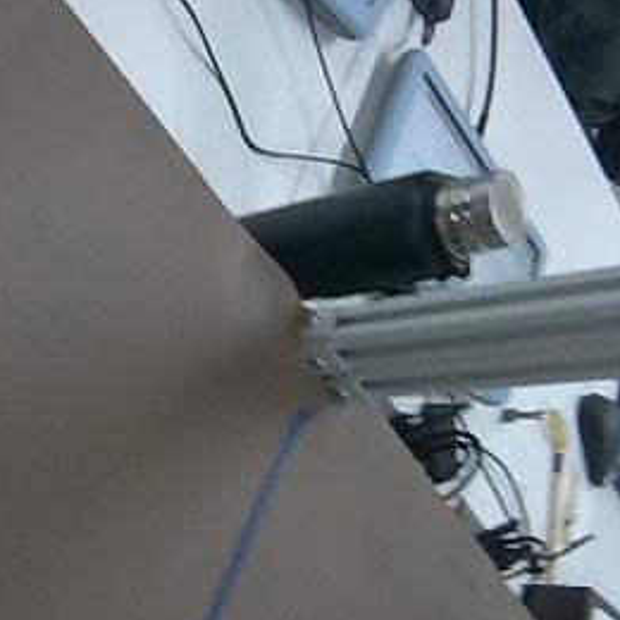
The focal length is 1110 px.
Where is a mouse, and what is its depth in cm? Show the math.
Position in the image: (602, 420)
Endpoints: (603, 397), (603, 482)
Apparent size = 482 - 397 = 85 px
True size ≈ 9.8 cm
Distance from the camera = focal length × true size / apparent size = 1110 × 9.8 / 85 = 128.0 cm
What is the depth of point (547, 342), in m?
0.595
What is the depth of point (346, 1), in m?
0.925
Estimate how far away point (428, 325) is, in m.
0.627
